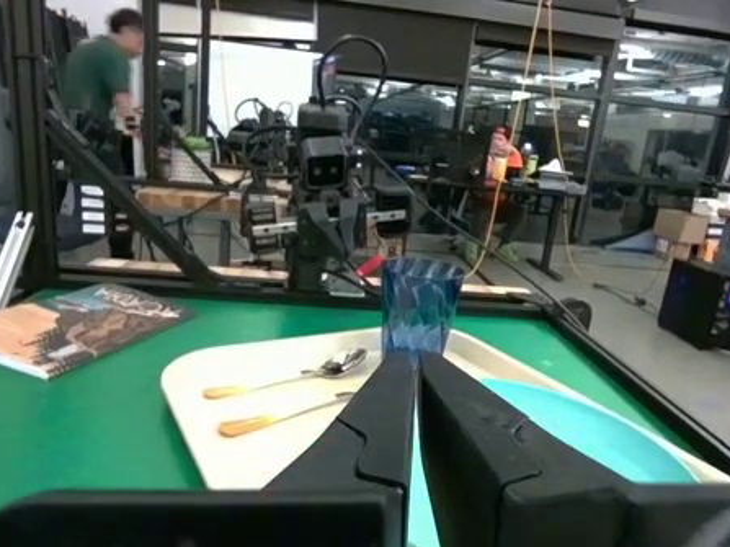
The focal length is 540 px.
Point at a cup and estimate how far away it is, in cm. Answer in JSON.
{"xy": [422, 283], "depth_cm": 54.5}
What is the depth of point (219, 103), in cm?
430.2
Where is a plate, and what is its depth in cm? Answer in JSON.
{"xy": [585, 425], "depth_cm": 45.9}
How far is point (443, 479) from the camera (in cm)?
8.5
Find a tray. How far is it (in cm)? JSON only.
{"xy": [240, 462], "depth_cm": 39.9}
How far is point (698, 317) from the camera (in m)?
3.305
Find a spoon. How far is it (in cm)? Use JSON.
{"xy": [350, 358], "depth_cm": 57.2}
